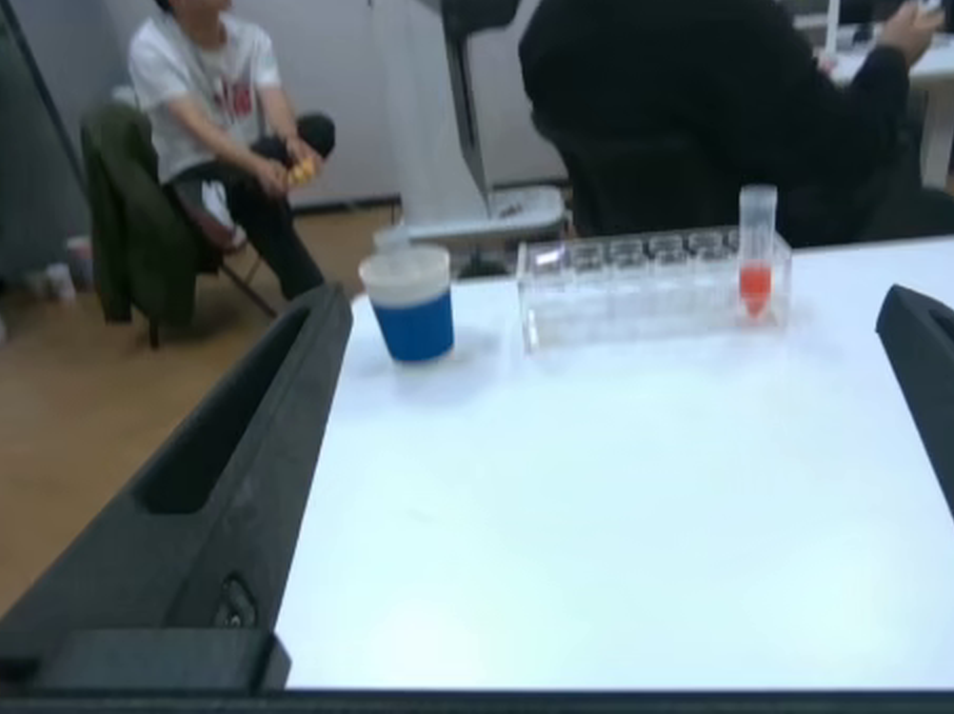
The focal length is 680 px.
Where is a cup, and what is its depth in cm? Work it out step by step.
Pixel: (407, 272)
Opposite edges: (404, 248), (411, 364)
Apparent size = sqrt((411 - 404)**2 + (364 - 248)**2) = 116 px
Actual size ~ 10.7 cm
Distance from the camera = focal length * actual size / apparent size = 680 * 10.7 / 116 = 62.7 cm
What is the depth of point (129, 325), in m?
2.501
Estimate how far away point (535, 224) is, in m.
2.232
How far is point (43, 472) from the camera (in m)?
1.744
